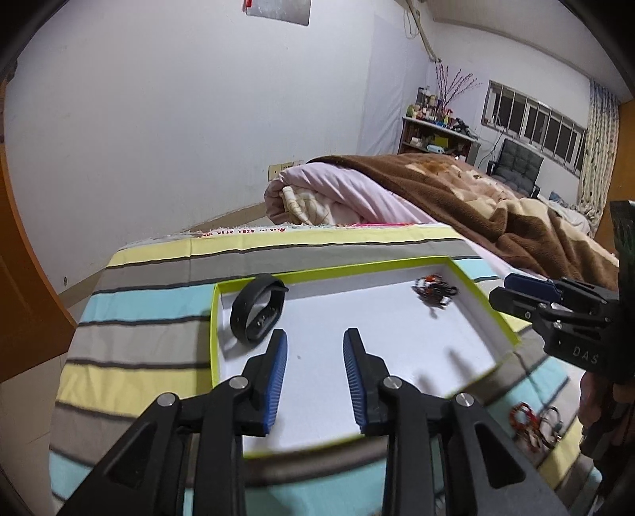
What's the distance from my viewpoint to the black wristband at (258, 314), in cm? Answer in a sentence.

The distance from the camera to the black wristband at (258, 314) is 21.7 cm.

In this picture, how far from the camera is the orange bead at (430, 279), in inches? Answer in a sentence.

The orange bead at (430, 279) is at a depth of 10.3 in.

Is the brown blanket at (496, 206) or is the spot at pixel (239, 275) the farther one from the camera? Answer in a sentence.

Measured from the camera, the farther of the brown blanket at (496, 206) and the spot at pixel (239, 275) is the brown blanket at (496, 206).

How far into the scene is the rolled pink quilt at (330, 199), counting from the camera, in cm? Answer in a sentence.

From where the picture was taken, the rolled pink quilt at (330, 199) is about 57.8 cm away.

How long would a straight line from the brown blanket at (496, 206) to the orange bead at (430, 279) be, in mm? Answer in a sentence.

The brown blanket at (496, 206) and the orange bead at (430, 279) sit about 551 mm from each other.

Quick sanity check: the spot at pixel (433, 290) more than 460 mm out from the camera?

nope

